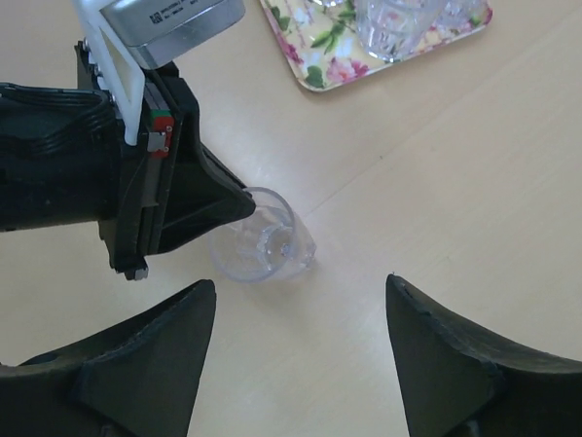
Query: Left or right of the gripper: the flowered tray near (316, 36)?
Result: Right.
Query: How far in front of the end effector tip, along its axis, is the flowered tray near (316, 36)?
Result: 323 mm.
